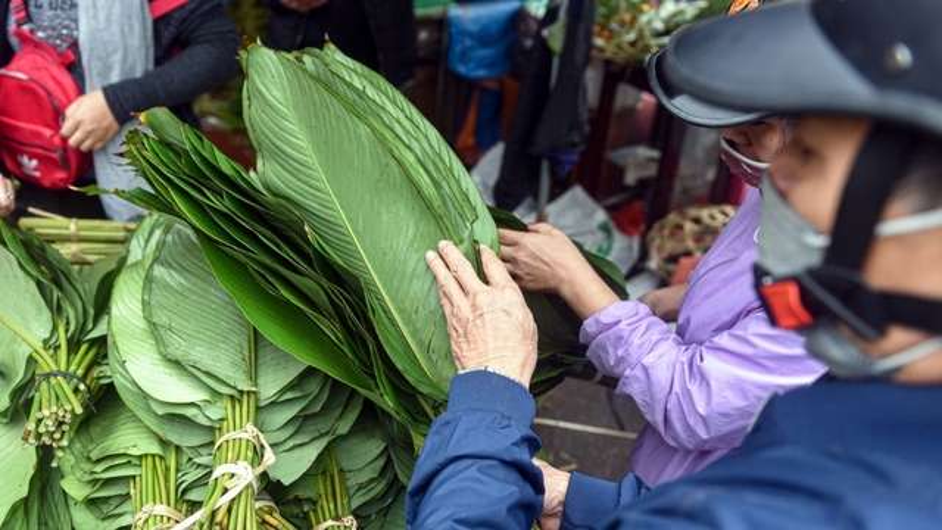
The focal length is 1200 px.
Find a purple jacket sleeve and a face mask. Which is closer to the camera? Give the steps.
Purple jacket sleeve: at (695, 373), depth ~ 135.3 cm
Face mask: at (786, 237), depth ~ 101.1 cm
Compare the depths: 101.1 < 135.3
Closer: face mask
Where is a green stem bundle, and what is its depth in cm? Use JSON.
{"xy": [59, 389], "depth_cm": 137.4}
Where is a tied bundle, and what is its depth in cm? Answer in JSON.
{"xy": [78, 236], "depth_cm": 170.6}
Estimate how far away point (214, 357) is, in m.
1.391
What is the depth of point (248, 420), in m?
1.355
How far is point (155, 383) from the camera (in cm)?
136.7
